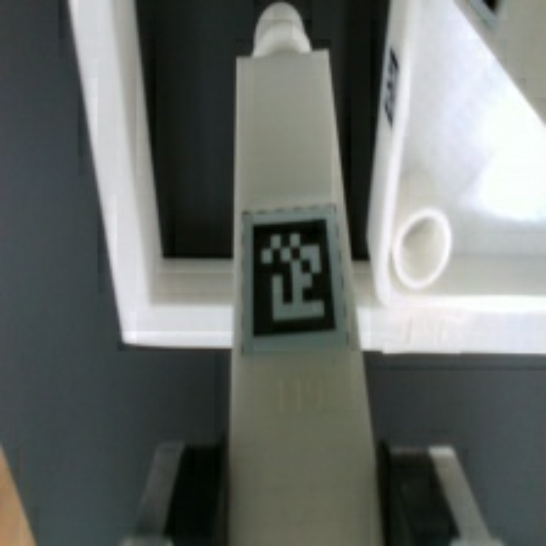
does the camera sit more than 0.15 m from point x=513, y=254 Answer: yes
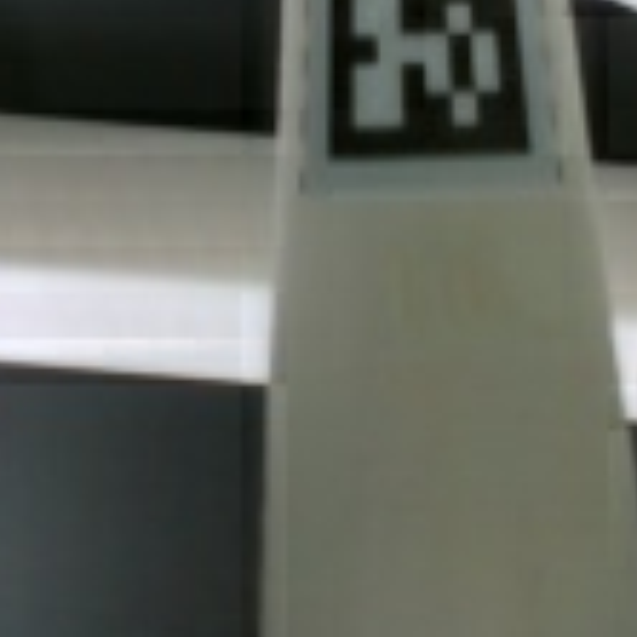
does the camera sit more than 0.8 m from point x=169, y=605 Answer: no
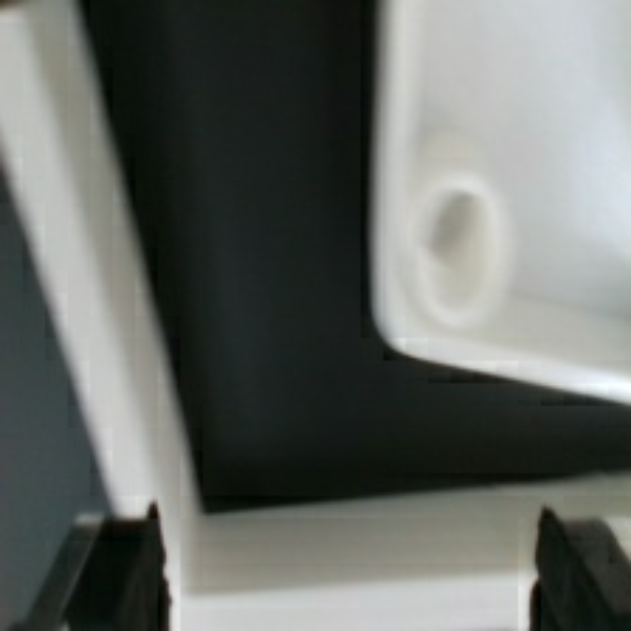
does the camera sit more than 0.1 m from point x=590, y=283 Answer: yes
